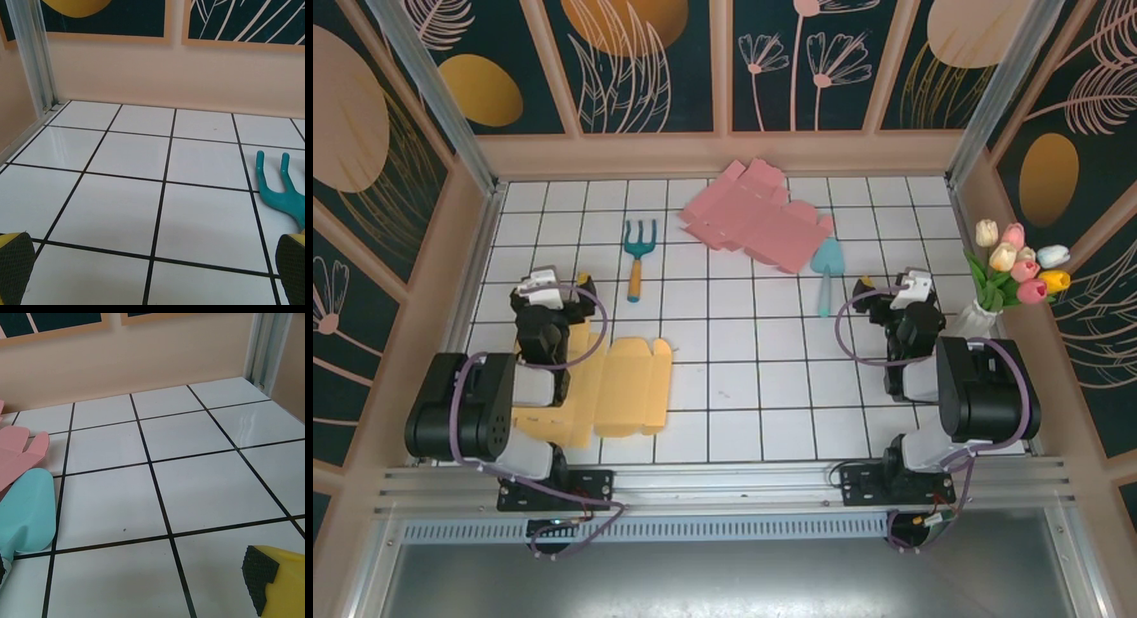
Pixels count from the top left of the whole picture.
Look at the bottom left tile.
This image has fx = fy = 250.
1. How much lateral travel brings the tool tip in line with the teal trowel at (x=22, y=513), in cm? Roughly is fine.
Looks like 9 cm left.
2. Would moving the gripper 21 cm in its pointing direction leave it still before the teal trowel at (x=22, y=513)? (yes/no)
no
